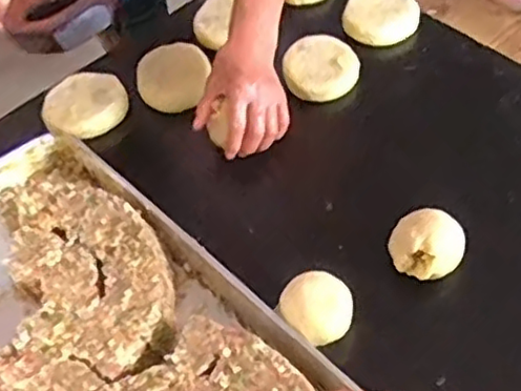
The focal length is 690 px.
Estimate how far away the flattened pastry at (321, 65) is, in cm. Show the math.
Edges: (281, 67), (360, 67)
Physical size: about 10.5 cm
Size in the image = 360 - 281 = 79 px
Distance = focal length * physical size / size in the image = 690 * 10.5 / 79 = 91.7 cm
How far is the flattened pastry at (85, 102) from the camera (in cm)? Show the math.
Edges: (42, 106), (129, 106)
Physical size: about 11.2 cm
Size in the image = 129 - 42 = 87 px
Distance = focal length * physical size / size in the image = 690 * 11.2 / 87 = 88.8 cm
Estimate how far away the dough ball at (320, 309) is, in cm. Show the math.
Edges: (290, 280), (347, 331)
Physical size: about 7.9 cm
Size in the image = sqrt((347 - 290)^2 + (331 - 280)^2) = 76 px
Distance = focal length * physical size / size in the image = 690 * 7.9 / 76 = 71.7 cm
